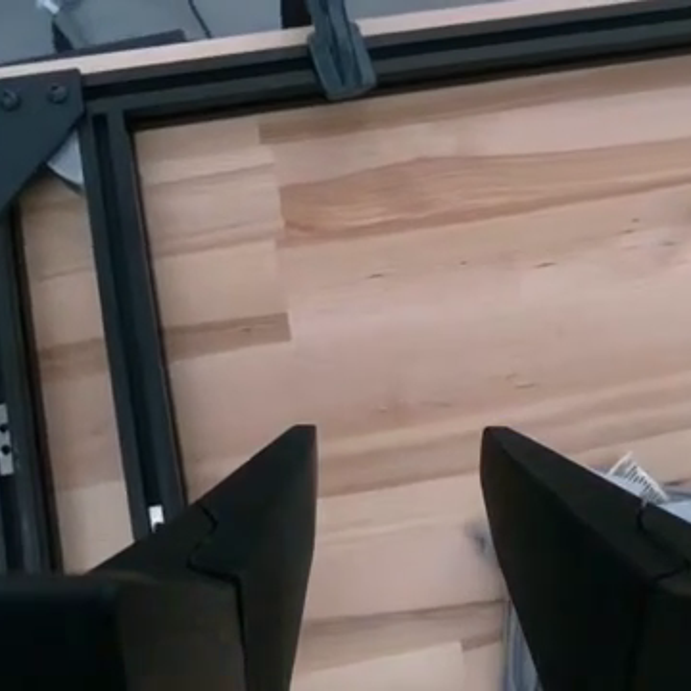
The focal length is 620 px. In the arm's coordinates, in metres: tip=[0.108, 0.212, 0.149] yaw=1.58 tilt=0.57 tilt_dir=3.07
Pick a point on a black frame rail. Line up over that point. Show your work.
Black frame rail: pixel (121, 327)
Going straight down, the gripper lands at: (353, 478)
Error right in the image ≈ -0.094 m
Error up in the image ≈ 0.060 m
Image right, in the arm's axes = (cos(yaw), sin(yaw)) = (cos(1.58), sin(1.58)) = (-0.009, 1.000)
Image up, in the arm's axes = (-sin(yaw), cos(yaw)) = (-1.000, -0.009)
Move = error right × image right + error up × image up = -0.094 × (-0.009, 1.000) + 0.060 × (-1.000, -0.009) = (-0.059, -0.095) m
Target = tip + move = (0.108, 0.212) + (-0.059, -0.095) = (0.049, 0.117) m
Distance to move = √((-0.059)² + (-0.095)²) = 0.112 m
Lined up already (within 0.02 m)? 0.112 ≥ 0.02, so no
